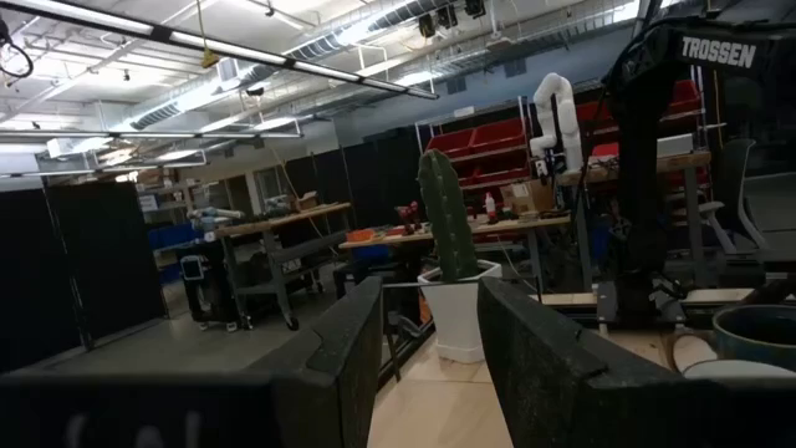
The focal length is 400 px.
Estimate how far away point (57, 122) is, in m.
4.79
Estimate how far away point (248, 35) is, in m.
3.79
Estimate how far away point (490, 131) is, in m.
3.60
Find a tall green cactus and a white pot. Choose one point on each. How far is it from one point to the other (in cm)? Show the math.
Tall green cactus: at (444, 214), depth: about 66.7 cm
White pot: at (459, 326), depth: about 65.3 cm
Gap in the image plane: about 18.3 cm
Depth gap = 66.7 - 65.3 = 1.4 cm
Total distance = sqrt(gap in the image plane^2 + depth gap^2) = sqrt(18.3^2 + 1.4^2) = 18.4 cm
